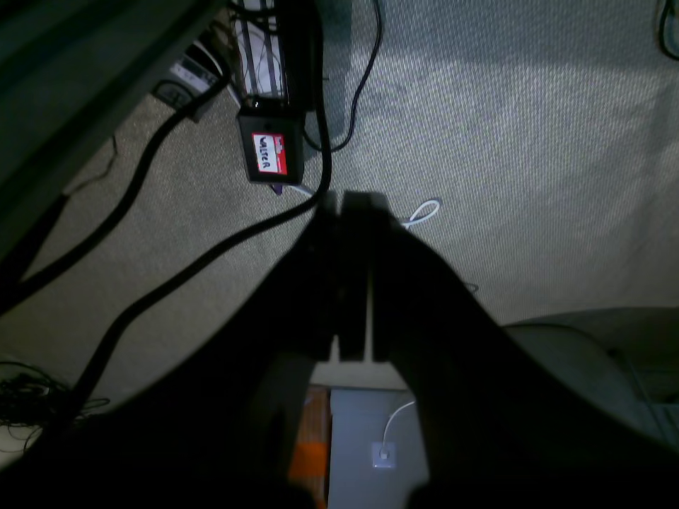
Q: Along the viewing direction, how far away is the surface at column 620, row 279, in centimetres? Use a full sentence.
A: The surface at column 620, row 279 lies at roughly 94.6 cm from the camera.
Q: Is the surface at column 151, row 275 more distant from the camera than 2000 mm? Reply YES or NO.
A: NO.
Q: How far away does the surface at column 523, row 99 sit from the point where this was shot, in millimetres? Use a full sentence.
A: The distance between the lens and the surface at column 523, row 99 is 623 mm.
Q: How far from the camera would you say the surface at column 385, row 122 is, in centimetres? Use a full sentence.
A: The depth of the surface at column 385, row 122 is 66.5 cm.
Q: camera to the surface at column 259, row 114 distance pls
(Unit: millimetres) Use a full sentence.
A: Seen from the camera, the surface at column 259, row 114 lies at a depth of 584 mm.
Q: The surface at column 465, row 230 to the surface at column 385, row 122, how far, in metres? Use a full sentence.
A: The actual distance between the surface at column 465, row 230 and the surface at column 385, row 122 is close to 0.314 m.
